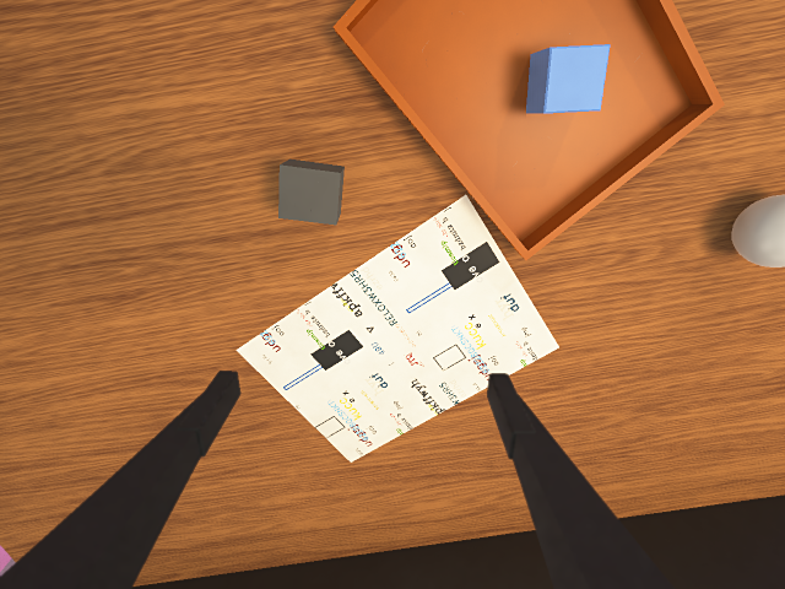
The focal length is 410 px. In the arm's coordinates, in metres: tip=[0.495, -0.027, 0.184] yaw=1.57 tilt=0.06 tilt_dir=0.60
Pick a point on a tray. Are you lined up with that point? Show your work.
Tray: pixel (487, 97)
Going straight down, the gripper lands at: (373, 212)
Gap right in the image ≈ 0.099 m
Gap up in the image ≈ 0.101 m
Image right, in the arm's axes = (cos(yaw), sin(yaw)) = (cos(1.57), sin(1.57)) = (0.001, 1.000)
Image up, in the arm's axes = (-sin(yaw), cos(yaw)) = (-1.000, 0.001)
Move = gap right × image right + gap up × image up = 0.099 × (0.001, 1.000) + 0.101 × (-1.000, 0.001) = (-0.101, 0.099) m
Target = tip + move = (0.495, -0.027) + (-0.101, 0.099) = (0.394, 0.072) m
Distance to move = √((-0.101)² + 0.099²) = 0.141 m
Lined up (within 0.02 m)? 0.141 ≥ 0.02, so no
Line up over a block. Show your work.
Block: pixel (310, 192)
Going straight down, the gripper lands at: (373, 212)
Gap right in the image ≈ -0.051 m
Gap up in the image ≈ 0.027 m
Image right, in the arm's axes = (cos(yaw), sin(yaw)) = (cos(1.57), sin(1.57)) = (0.001, 1.000)
Image up, in the arm's axes = (-sin(yaw), cos(yaw)) = (-1.000, 0.001)
Move = gap right × image right + gap up × image up = -0.051 × (0.001, 1.000) + 0.027 × (-1.000, 0.001) = (-0.027, -0.051) m
Target = tip + move = (0.495, -0.027) + (-0.027, -0.051) = (0.468, -0.078) m
Distance to move = √((-0.027)² + (-0.051)²) = 0.058 m
Already lined up (within 0.02 m)? 0.058 ≥ 0.02, so no
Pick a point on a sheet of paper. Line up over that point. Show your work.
Sheet of paper: pixel (404, 335)
Going straight down, the gripper lands at: (373, 212)
Gap right in the image ≈ 0.033 m
Gap up in the image ≈ -0.137 m
Image right, in the arm's axes = (cos(yaw), sin(yaw)) = (cos(1.57), sin(1.57)) = (0.001, 1.000)
Image up, in the arm's axes = (-sin(yaw), cos(yaw)) = (-1.000, 0.001)
Move = gap right × image right + gap up × image up = 0.033 × (0.001, 1.000) + (-0.137) × (-1.000, 0.001) = (0.137, 0.033) m
Target = tip + move = (0.495, -0.027) + (0.137, 0.033) = (0.632, 0.006) m
Distance to move = √(0.137² + 0.033²) = 0.141 m
Already lined up (within 0.02 m)? 0.141 ≥ 0.02, so no
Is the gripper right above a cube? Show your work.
Cube: pixel (567, 79)
Going straight down, the gripper lands at: (373, 212)
Gap right in the image ≈ 0.148 m
Gap up in the image ≈ 0.113 m
Image right, in the arm's axes = (cos(yaw), sin(yaw)) = (cos(1.57), sin(1.57)) = (0.001, 1.000)
Image up, in the arm's axes = (-sin(yaw), cos(yaw)) = (-1.000, 0.001)
Move = gap right × image right + gap up × image up = 0.148 × (0.001, 1.000) + 0.113 × (-1.000, 0.001) = (-0.113, 0.148) m
Target = tip + move = (0.495, -0.027) + (-0.113, 0.148) = (0.382, 0.121) m
Distance to move = √((-0.113)² + 0.148²) = 0.186 m
Lined up (within 0.02 m)? 0.186 ≥ 0.02, so no
